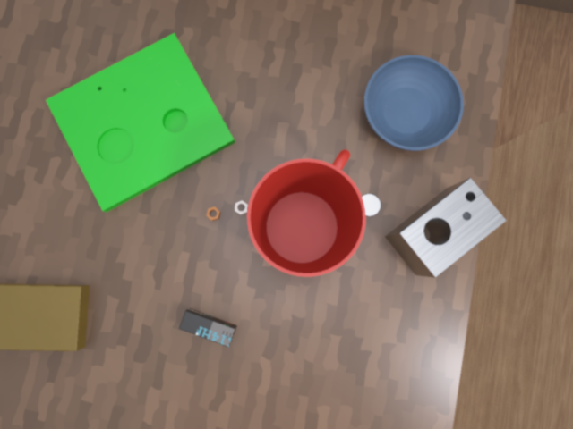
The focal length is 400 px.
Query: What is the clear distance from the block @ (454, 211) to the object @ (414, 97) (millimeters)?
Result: about 44mm
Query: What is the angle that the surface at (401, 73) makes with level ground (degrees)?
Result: about 39°
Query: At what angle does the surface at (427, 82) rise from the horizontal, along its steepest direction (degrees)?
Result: about 34°
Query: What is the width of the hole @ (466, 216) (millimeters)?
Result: about 8mm
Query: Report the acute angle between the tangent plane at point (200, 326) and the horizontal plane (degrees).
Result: about 0°
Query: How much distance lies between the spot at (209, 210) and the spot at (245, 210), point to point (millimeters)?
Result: about 38mm
